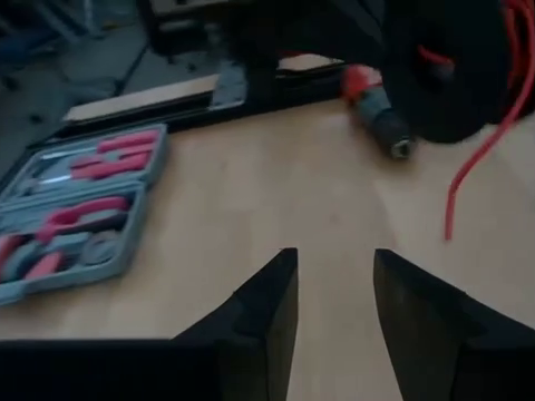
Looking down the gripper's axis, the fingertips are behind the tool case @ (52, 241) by 0.241 m.
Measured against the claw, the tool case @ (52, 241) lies left.
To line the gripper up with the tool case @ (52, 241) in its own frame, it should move 0.274 m to the left and 0.109 m down.
